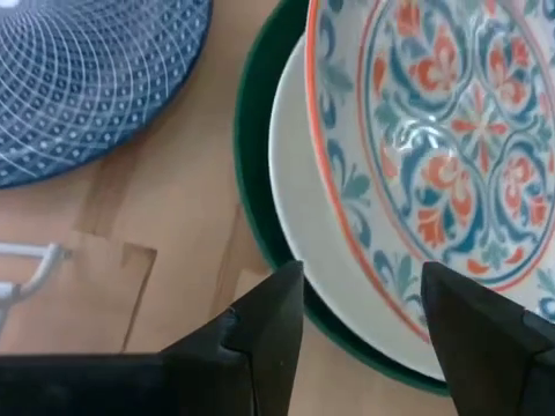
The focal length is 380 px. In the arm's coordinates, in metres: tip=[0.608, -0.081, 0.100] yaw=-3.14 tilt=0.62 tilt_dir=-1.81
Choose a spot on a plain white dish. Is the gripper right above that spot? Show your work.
Plain white dish: pixel (303, 250)
Spot straight below the gripper: (334, 286)
Error right in the picture ≈ -0.014 m
Error up in the picture ≈ 0.015 m
Picture right, in the arm's axes = (cos(yaw), sin(yaw)) = (cos(-3.14), sin(-3.14)) = (-1.000, -0.002)
Picture up, in the arm's axes = (-sin(yaw), cos(yaw)) = (0.002, -1.000)
Move = error right · picture right + error up · picture up = -0.014 · (-1.000, -0.002) + 0.015 · (0.002, -1.000) = (0.014, -0.015) m
Target = tip + move = (0.608, -0.081) + (0.014, -0.015) = (0.622, -0.096) m
Length of the move = √(0.014² + (-0.015)²) = 0.021 m
Lined up (within 0.02 m)? 0.021 ≥ 0.02, so no
